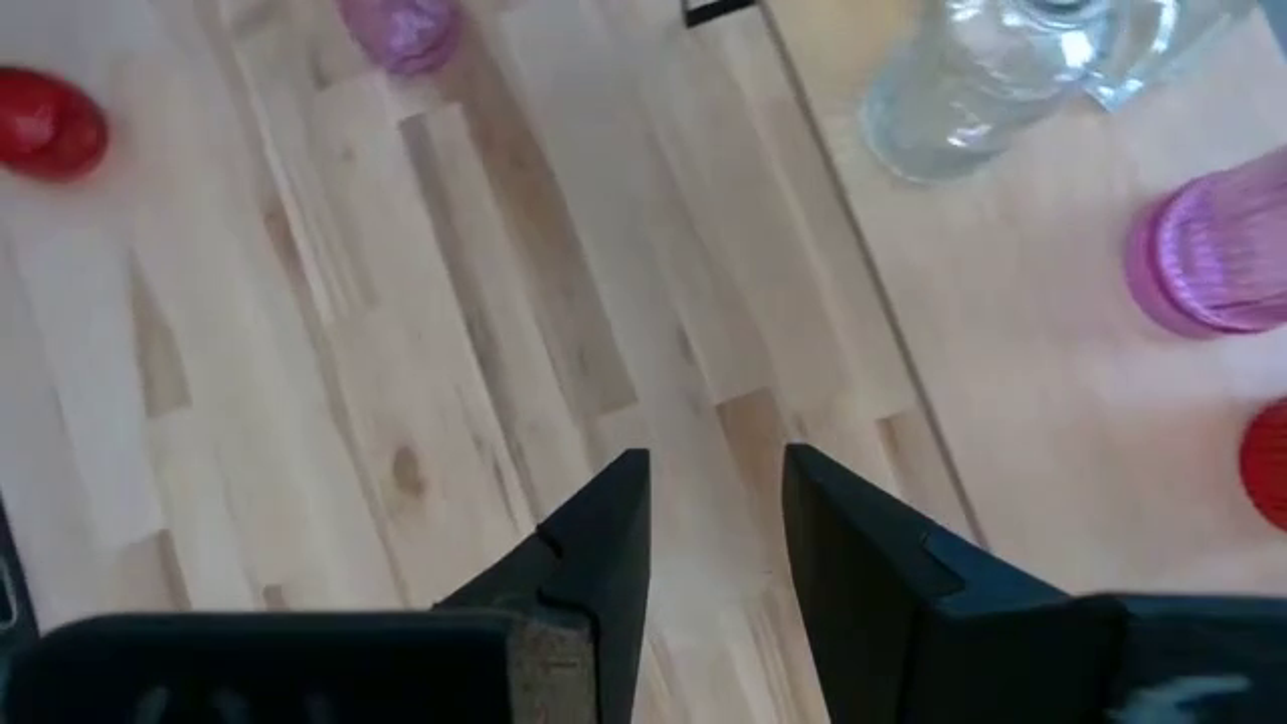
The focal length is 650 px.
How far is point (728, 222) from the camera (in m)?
0.423
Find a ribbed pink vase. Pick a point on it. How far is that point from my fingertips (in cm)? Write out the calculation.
Where the fingertips would meet: pixel (719, 474), depth ~ 10.9 cm
Ribbed pink vase: pixel (1209, 238), depth ~ 23.5 cm
Forward = object depth - fingertip depth = 23.5 - 10.9 = 12.6 cm
Right of the fingertips ~ 19.1 cm
Down from the fingertips ~ -6.4 cm
Total distance = sqrt(forward**2 + right**2 + down**2) = sqrt(12.6**2 + 19.1**2 + (-6.4)**2) = 23.8 cm
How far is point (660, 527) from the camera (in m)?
0.408
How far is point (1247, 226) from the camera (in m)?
0.220
